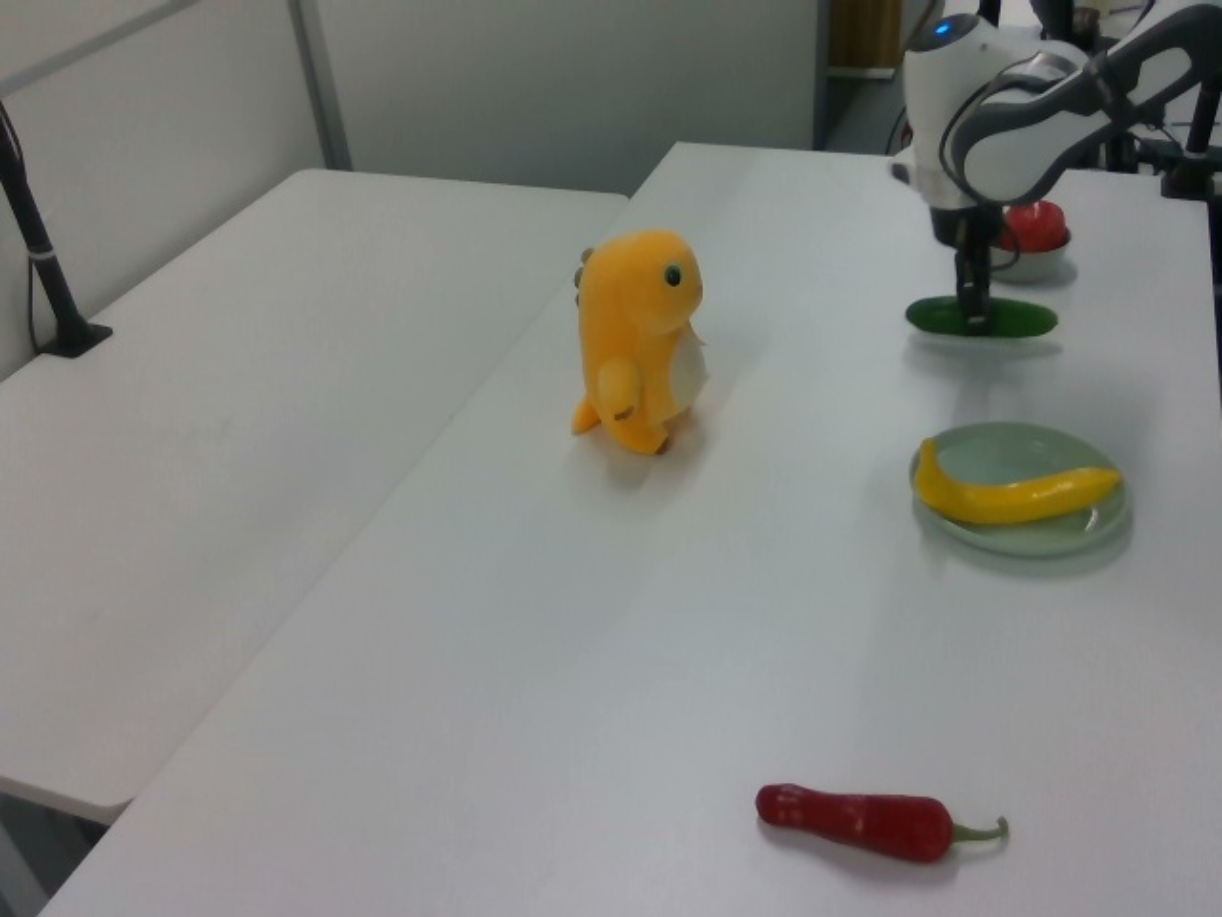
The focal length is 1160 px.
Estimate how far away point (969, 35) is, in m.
1.099
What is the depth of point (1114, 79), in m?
0.967
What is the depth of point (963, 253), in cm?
125.3
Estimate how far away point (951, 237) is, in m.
1.247
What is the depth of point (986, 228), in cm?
123.2
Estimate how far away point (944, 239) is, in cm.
125.6
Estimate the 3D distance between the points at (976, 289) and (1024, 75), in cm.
24.3
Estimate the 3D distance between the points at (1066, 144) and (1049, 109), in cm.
3.5
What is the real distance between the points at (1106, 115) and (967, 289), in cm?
28.7
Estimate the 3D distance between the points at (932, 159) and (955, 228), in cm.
8.7
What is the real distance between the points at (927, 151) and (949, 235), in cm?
10.4
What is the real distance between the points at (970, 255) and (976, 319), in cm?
9.3
